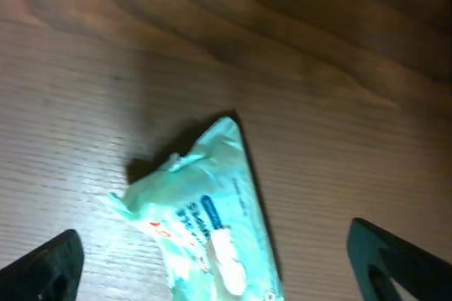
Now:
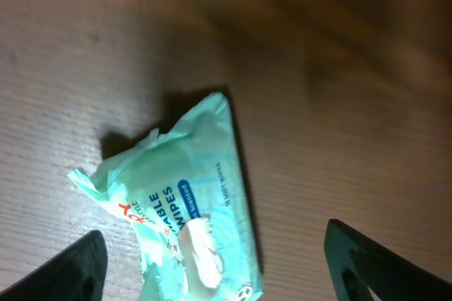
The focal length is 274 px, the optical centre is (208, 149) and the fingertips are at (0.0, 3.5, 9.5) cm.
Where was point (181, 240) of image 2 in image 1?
[208, 251]
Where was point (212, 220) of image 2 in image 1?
[233, 231]
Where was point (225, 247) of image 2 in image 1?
[246, 256]
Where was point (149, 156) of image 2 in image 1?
[173, 177]
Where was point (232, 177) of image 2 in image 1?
[247, 191]
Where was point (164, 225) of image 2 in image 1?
[191, 238]
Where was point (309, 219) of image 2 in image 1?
[320, 225]
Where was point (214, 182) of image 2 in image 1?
[232, 196]
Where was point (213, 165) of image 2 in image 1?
[230, 180]
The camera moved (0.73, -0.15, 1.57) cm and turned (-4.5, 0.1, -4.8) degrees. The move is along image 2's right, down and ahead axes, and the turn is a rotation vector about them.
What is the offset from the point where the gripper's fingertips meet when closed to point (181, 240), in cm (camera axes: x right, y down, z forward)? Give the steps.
In image 1: (208, 251)
Lens distortion: small
Corrected for the turn = (208, 251) rotated by (4.5, -0.1, 4.8) degrees = (200, 227)
Disparity in x = 200 - 181 = 19 px
Pixels from centre = 200 - 208 = -8 px
Depth = (focal length × move right - pixels from centre × move ahead) / disparity = (274 × 0.73 - (-8) × 1.57) / 19 = (200.02 - (-12.56)) / 19 = 212.58 / 19 = 11.2 cm
Right of the camera = (x - centre x) × depth / focal length = (181 - 208) × 11.2 / 274 = -1.1 cm
Down from the camera = (y - centre y) × depth / focal length = (240 - 149) × 11.2 / 274 = 3.7 cm
From the fingertips = (right, down, depth) - fingertips = (-1.1, 3.7, 11.2) - (0.0, 3.5, 9.5) = (-1.1, 0.2, 1.7) cm
Between the fingers? maybe
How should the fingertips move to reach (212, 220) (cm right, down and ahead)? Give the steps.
In image 1: (233, 231)
Lens distortion: small, but there's too little parallax to triangulate reliably
Depth ≈ 12.2 cm
Right of the camera = (x - centre x) × depth / focal length = (212 - 208) × 12.2 / 274 = 0.2 cm
Down from the camera = (y - centre y) × depth / focal length = (220 - 149) × 12.2 / 274 = 3.2 cm
From the fingertips = (right, down, depth) - fingertips = (0.2, 3.2, 12.2) - (0.0, 3.5, 9.5) = (0.2, -0.3, 2.7) cm
Between the fingers? no
